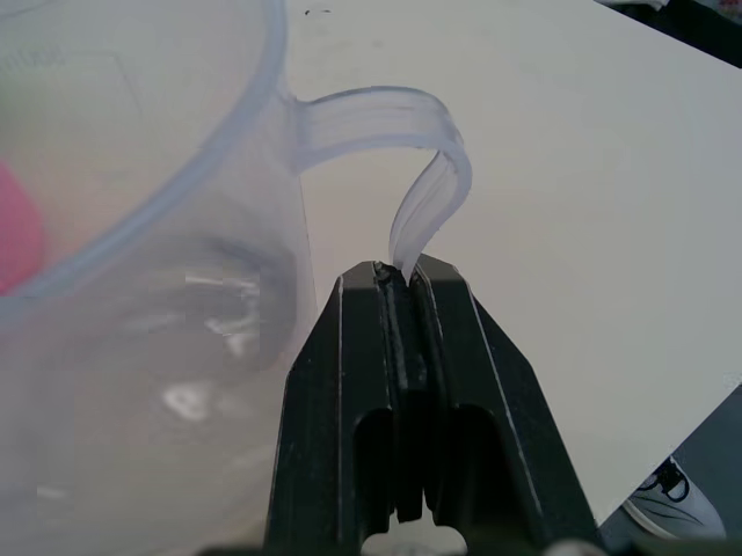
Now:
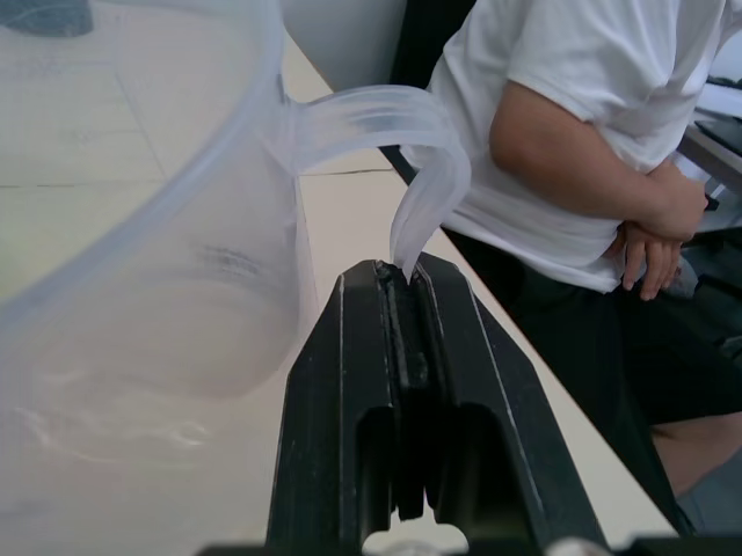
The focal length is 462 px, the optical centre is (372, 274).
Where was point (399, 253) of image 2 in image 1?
moved
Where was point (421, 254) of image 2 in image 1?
on the gripper
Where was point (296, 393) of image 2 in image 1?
on the gripper
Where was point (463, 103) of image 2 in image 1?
out of view
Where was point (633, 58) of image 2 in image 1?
out of view
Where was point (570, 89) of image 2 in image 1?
out of view
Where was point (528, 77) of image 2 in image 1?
out of view
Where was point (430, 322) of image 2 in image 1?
on the gripper
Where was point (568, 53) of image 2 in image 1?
out of view
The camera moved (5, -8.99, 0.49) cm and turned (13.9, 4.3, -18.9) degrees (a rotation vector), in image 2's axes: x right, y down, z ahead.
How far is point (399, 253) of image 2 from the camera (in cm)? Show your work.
Same point in image 1: it moved, so can't triangulate
Depth by eye ≈ 8.2 cm
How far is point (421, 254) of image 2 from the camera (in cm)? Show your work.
Same point in image 1: it moves with the camera, so can't triangulate
Depth by eye ≈ 8.1 cm
